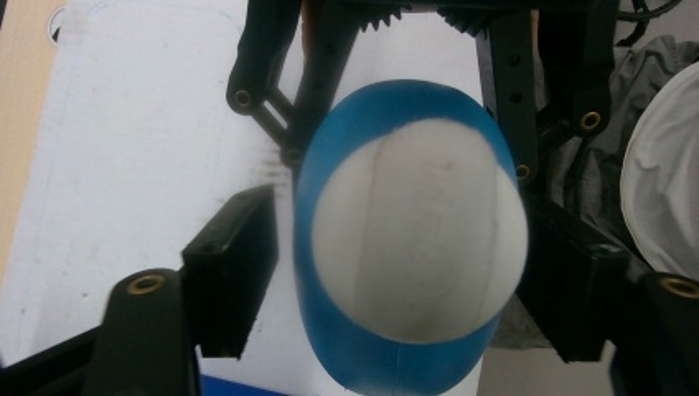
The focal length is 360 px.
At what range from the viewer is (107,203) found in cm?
37.7

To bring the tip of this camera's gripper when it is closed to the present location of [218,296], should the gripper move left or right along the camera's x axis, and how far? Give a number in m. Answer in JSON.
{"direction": "left", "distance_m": 0.042}

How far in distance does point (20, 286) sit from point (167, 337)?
1.463 ft

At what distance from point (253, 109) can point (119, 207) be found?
363 millimetres

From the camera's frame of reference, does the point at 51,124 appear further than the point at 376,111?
Yes

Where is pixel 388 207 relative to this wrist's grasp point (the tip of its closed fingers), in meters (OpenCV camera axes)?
(-0.005, -0.006, -0.071)

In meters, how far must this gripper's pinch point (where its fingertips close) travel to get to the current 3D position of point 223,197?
0.294

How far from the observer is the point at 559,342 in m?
0.089

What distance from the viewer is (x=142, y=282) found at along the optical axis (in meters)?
0.085

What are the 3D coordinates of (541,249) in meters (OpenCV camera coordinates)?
(0.050, 0.014, 0.094)

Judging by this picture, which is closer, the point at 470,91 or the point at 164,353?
the point at 164,353

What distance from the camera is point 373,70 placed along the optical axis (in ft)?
1.212

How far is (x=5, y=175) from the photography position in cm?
39.4

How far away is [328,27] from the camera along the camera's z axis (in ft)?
0.259

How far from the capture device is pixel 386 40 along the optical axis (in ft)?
1.215

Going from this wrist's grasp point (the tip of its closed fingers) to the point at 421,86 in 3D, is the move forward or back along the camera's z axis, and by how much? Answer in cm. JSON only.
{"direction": "back", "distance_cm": 3.0}

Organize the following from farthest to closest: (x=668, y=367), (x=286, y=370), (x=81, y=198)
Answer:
1. (x=81, y=198)
2. (x=286, y=370)
3. (x=668, y=367)

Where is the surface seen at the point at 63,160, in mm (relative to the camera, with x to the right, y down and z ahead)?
(-309, -41, 383)

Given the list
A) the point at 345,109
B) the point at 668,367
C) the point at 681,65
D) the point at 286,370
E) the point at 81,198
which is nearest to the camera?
the point at 668,367

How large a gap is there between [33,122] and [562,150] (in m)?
0.638

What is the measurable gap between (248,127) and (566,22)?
1.106 feet

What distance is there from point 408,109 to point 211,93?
352 millimetres

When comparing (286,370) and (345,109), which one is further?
(286,370)

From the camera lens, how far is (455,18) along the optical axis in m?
0.082

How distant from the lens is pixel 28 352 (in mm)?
371

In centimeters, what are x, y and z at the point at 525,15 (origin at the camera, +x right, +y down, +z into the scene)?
(3.5, -3.7, 7.2)

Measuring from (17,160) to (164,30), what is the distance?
0.218m
